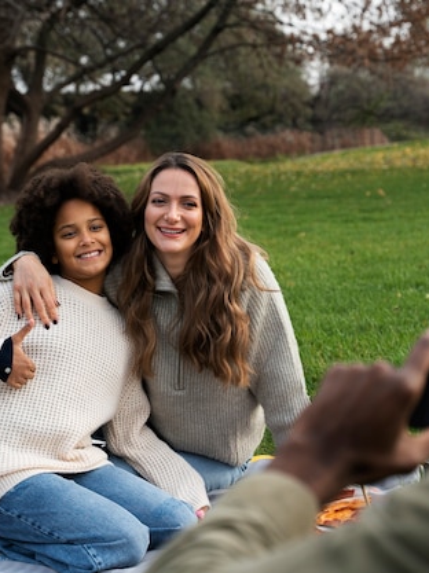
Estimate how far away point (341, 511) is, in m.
4.059
